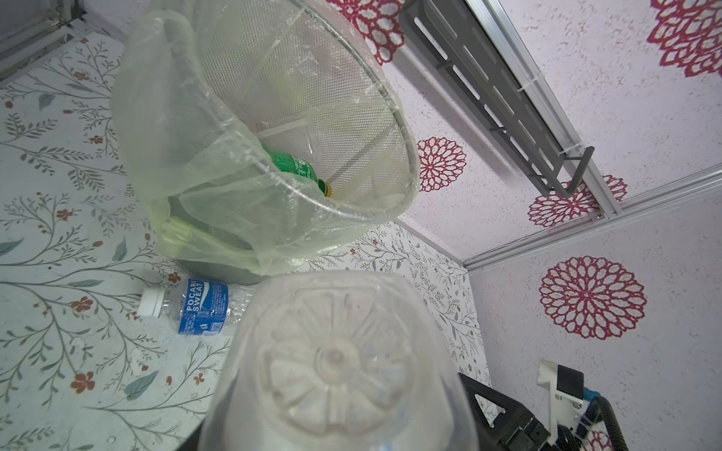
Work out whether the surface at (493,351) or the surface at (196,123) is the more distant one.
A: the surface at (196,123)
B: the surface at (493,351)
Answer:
B: the surface at (493,351)
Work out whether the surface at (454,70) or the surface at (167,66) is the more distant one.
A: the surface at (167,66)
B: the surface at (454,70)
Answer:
B: the surface at (454,70)
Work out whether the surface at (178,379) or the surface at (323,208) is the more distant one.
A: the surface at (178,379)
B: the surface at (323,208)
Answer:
A: the surface at (178,379)
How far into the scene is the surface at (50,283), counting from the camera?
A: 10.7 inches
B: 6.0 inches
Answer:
A: 10.7 inches
